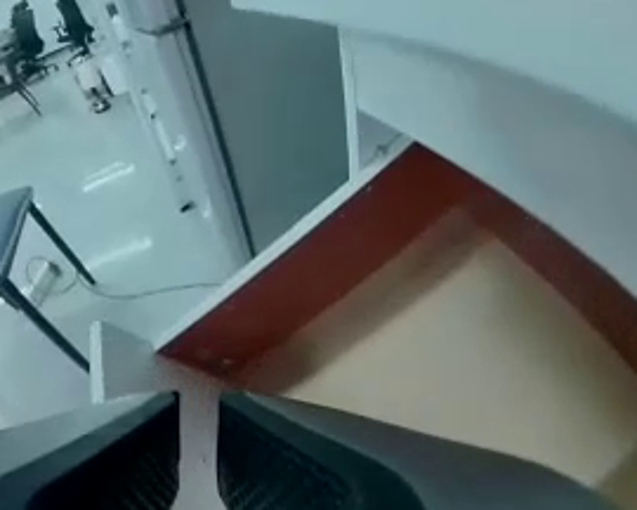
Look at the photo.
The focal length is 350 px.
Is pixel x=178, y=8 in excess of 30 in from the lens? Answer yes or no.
no

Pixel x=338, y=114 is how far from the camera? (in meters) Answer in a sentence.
Pixel x=338, y=114 sits 0.669 m from the camera.

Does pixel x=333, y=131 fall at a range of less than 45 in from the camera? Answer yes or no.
yes

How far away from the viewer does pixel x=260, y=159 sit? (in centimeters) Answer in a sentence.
The estimated depth of pixel x=260, y=159 from the camera is 64.2 cm.

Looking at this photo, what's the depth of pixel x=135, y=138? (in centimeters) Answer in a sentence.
The depth of pixel x=135, y=138 is 166.4 cm.

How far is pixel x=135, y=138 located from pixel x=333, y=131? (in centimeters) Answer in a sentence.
As the crow flies, pixel x=135, y=138 to pixel x=333, y=131 is 145.2 cm.

